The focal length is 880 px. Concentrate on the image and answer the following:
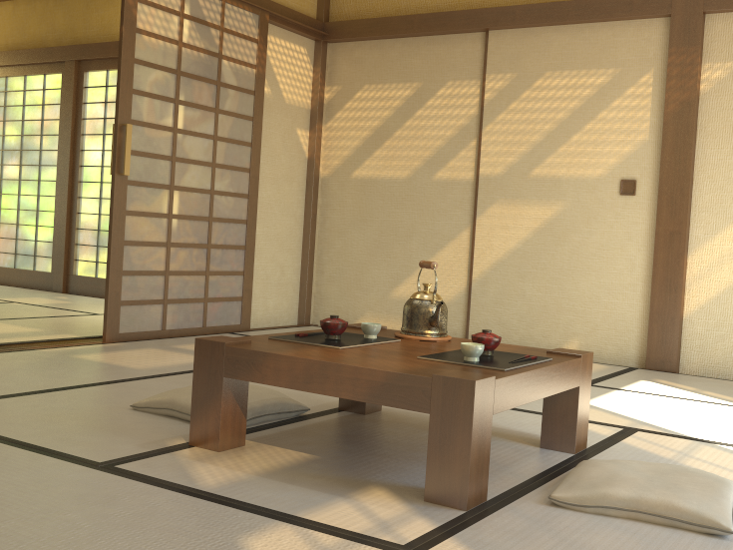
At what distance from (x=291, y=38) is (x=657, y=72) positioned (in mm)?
2686

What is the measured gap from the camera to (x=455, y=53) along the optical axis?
6.37 metres

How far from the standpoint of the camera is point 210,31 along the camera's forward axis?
577 centimetres

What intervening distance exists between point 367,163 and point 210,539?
497 centimetres

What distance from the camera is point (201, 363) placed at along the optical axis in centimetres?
286

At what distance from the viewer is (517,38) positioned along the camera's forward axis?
20.0 feet

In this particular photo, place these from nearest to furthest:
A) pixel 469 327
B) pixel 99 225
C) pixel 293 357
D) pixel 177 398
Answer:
1. pixel 293 357
2. pixel 177 398
3. pixel 469 327
4. pixel 99 225

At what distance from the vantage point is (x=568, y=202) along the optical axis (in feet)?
19.3

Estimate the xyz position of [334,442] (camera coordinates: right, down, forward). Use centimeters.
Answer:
(-11, 58, 305)

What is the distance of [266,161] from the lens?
6.51m

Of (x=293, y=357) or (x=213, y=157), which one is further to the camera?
(x=213, y=157)

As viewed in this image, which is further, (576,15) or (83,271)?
(83,271)

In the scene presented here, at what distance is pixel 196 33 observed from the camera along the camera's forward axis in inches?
223

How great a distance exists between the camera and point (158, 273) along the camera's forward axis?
5.53 metres

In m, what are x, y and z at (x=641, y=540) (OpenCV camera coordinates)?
(0.69, 0.66, 2.21)

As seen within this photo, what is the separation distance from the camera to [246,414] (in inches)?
115

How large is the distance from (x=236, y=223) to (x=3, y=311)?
1.90m

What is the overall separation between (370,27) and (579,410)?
4.29 meters

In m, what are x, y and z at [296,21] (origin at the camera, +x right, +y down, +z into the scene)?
(-0.51, -1.86, 6.48)

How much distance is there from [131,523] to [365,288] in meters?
4.73

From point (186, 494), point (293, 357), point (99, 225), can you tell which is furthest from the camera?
point (99, 225)

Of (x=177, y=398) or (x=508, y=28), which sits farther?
(x=508, y=28)

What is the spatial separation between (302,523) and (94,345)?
3181 millimetres
